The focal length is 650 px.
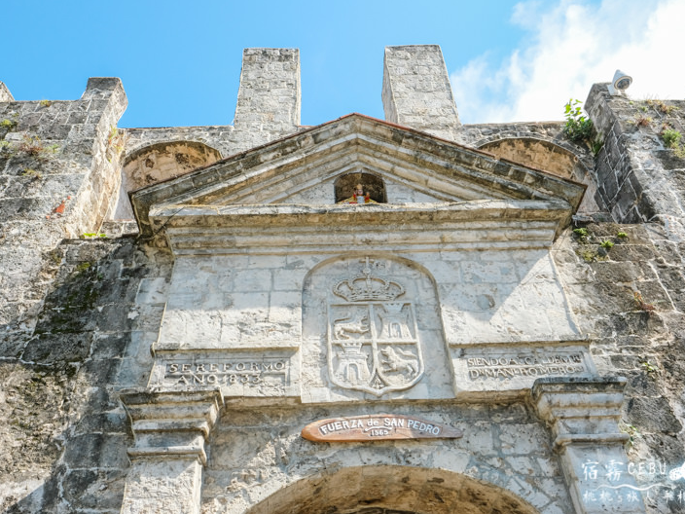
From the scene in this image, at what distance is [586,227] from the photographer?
7.35m

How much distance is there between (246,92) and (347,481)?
273 inches

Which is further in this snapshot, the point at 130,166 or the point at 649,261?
the point at 130,166

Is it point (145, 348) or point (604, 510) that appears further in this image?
point (145, 348)

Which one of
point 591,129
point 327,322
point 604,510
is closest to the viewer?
point 604,510

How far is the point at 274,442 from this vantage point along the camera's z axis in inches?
212

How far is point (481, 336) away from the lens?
5889 mm

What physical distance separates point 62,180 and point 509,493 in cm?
622

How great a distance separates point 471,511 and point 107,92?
7528 mm

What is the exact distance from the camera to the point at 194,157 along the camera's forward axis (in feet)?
33.3

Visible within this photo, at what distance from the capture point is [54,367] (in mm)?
6094

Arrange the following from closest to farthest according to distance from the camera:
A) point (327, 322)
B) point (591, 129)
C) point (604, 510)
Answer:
point (604, 510) → point (327, 322) → point (591, 129)

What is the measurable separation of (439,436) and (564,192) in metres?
3.09

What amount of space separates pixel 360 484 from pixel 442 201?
3156mm

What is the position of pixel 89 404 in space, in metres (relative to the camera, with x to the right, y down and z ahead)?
(-2.25, 1.31, 5.81)

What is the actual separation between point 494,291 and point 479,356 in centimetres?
81

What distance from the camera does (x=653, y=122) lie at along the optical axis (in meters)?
9.07

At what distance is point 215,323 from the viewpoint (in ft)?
19.6

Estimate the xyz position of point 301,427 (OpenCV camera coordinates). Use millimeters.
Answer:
(-344, 1421, 5436)

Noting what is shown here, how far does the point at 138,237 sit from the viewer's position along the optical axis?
7055 millimetres

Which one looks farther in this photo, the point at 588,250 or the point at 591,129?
the point at 591,129

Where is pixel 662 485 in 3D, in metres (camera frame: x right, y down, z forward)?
(2.62, 1.87, 5.32)

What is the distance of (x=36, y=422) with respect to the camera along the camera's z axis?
5723mm
